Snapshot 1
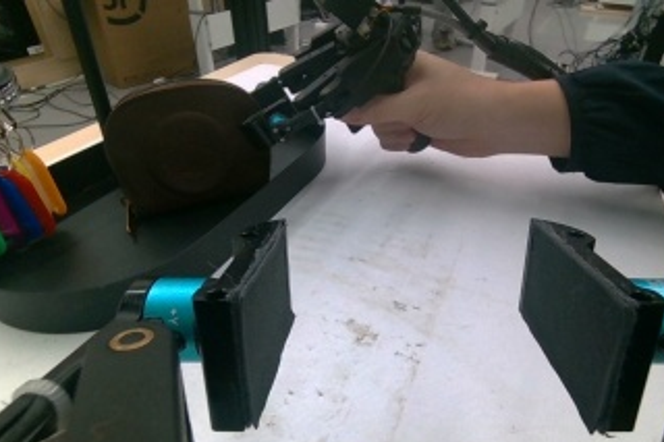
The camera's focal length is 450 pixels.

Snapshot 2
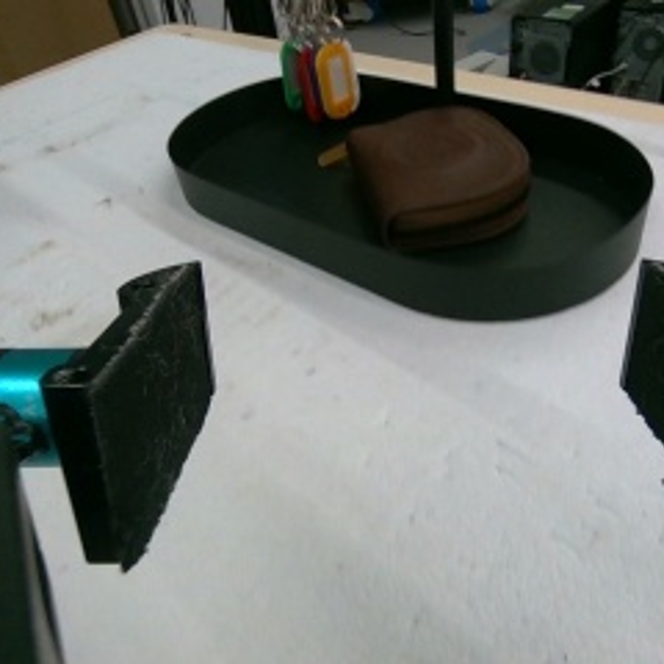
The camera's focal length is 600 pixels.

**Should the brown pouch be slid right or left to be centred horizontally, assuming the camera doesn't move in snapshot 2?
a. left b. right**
a

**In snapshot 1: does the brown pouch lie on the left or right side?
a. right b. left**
b

